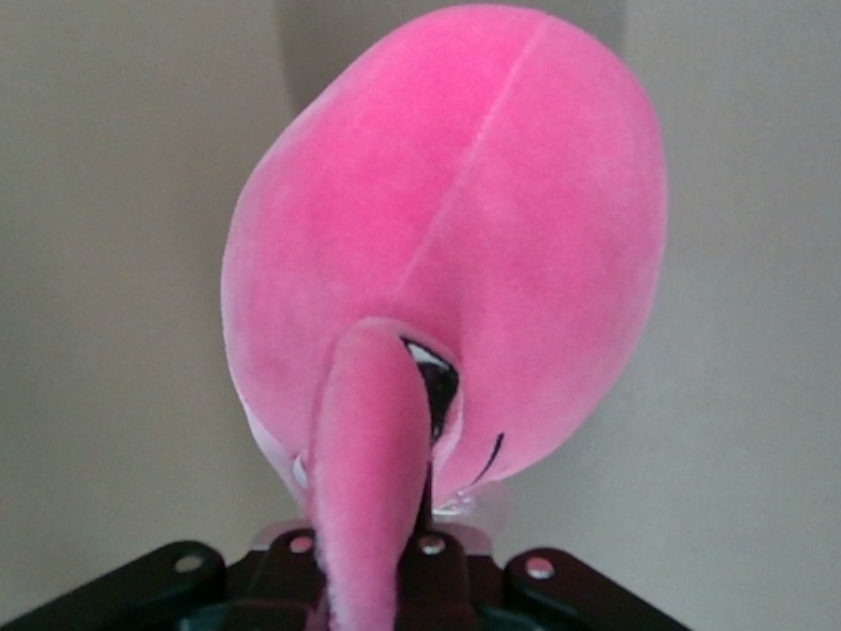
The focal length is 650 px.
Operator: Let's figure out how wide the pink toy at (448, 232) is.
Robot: 14.8 cm
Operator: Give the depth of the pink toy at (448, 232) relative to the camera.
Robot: 15.2 cm
